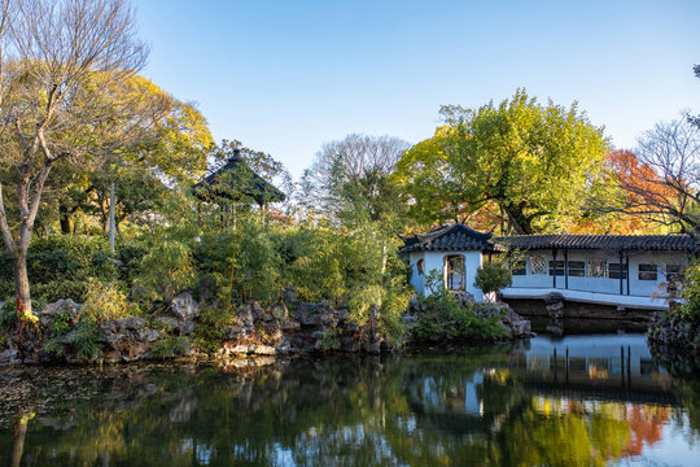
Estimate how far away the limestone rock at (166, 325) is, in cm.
918.8
